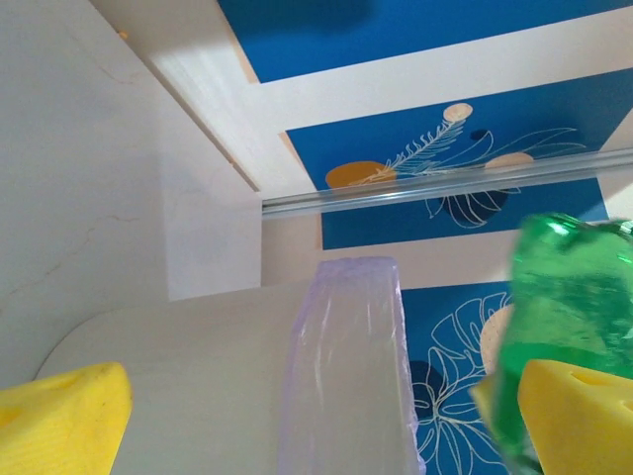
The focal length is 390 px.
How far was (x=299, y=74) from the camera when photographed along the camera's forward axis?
58.6 centimetres

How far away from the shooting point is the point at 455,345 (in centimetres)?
79.4

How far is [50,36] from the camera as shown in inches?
14.88

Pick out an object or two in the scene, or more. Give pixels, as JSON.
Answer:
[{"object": "green bottle", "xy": [574, 297]}]

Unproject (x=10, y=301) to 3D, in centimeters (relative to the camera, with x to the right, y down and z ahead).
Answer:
(-24.5, 5.1, 30.8)

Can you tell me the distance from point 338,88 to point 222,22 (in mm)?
202

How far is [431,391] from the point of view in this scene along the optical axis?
0.775 metres

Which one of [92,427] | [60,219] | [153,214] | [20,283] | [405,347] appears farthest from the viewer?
[153,214]

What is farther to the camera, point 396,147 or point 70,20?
point 396,147

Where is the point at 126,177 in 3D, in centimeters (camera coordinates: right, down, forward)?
(-22.8, -7.1, 46.1)

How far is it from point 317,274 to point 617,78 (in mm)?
643

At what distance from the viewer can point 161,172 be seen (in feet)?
1.758

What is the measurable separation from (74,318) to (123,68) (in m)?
0.308

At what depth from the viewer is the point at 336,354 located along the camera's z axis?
246mm

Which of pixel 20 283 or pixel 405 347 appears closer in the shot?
pixel 405 347

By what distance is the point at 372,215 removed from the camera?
0.930 m

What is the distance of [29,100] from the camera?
346 millimetres

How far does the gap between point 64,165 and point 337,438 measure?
352mm
